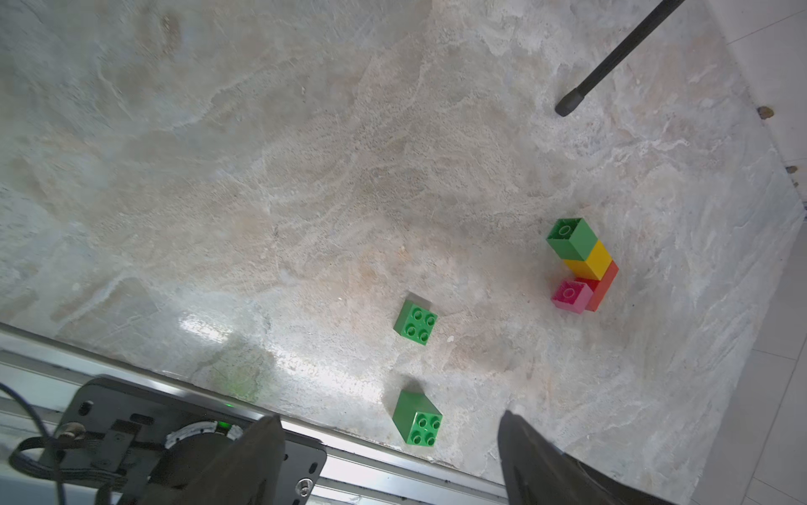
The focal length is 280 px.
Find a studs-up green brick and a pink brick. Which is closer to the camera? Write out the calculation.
Studs-up green brick: at (416, 418), depth ≈ 26.9 cm
Pink brick: at (573, 295), depth ≈ 34.4 cm
Compare the depths: 26.9 < 34.4
Answer: studs-up green brick
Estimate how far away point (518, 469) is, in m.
0.080
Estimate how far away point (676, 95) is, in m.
0.396
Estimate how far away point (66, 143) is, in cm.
18.8
